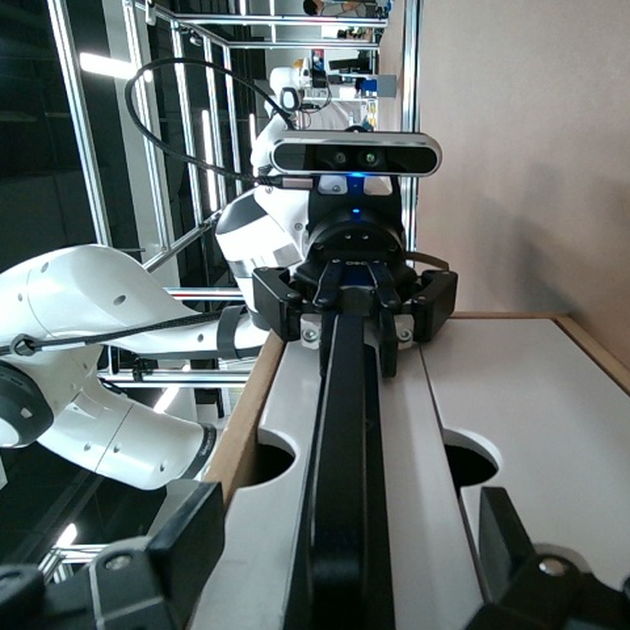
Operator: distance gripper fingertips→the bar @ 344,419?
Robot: Roughly 2.7cm
